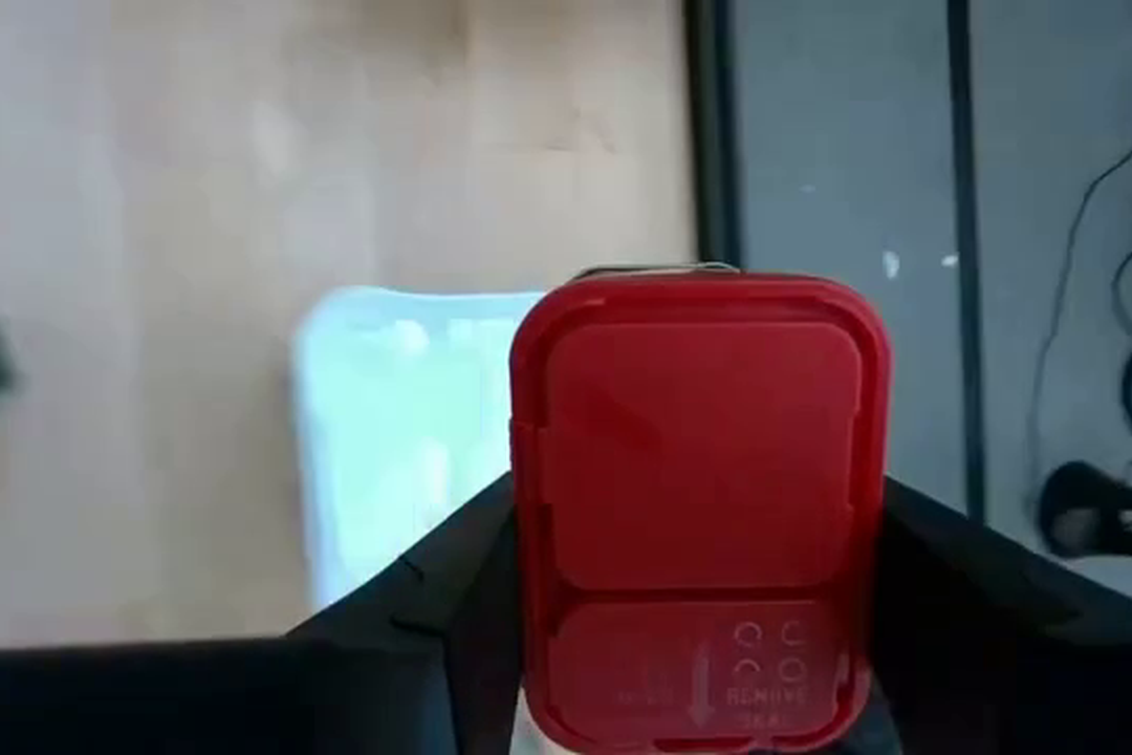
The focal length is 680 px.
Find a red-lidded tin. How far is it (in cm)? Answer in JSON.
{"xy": [701, 378], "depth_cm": 7.9}
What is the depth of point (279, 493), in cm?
28.9
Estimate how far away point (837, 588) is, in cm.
8.6
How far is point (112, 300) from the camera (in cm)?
26.4
